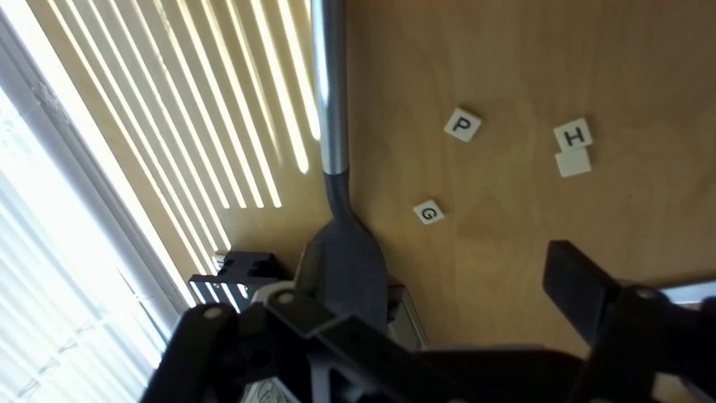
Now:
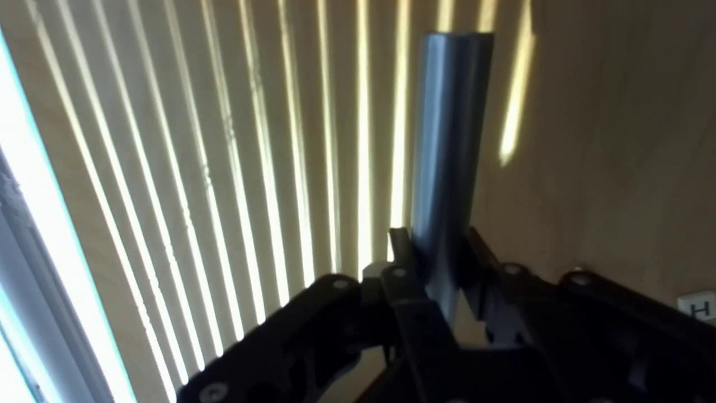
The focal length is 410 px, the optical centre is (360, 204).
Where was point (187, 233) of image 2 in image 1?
[163, 114]
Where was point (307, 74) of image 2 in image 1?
out of view
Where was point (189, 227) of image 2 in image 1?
[163, 109]
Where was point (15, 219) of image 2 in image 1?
[55, 116]
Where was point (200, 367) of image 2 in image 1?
[204, 227]
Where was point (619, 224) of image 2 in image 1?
[479, 60]
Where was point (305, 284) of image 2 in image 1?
[254, 149]
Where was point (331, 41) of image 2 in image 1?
out of view
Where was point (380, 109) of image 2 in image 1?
out of view
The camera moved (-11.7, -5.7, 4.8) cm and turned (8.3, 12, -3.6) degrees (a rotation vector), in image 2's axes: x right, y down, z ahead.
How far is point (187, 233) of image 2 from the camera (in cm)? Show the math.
Match in image 1: (163, 114)
Lens distortion: small
Without the rotation = (163, 114) rotated by (-8.3, -12, 3.6) degrees = (56, 151)
Disparity in x = 56 - 187 = -131 px
Pixels from centre = 56 - 360 = -304 px
Depth = (focal length * move right - pixels from centre * move ahead) / disparity = (410 * (-11.7) - (-304) * 4.8) / (-131) = (-4797 - (-1459.2)) / (-131) = -3337.8 / (-131) = 25.5 cm
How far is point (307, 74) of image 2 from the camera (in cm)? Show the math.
Match in image 1: out of view, so can't triangulate
Depth ~ 20.5 cm
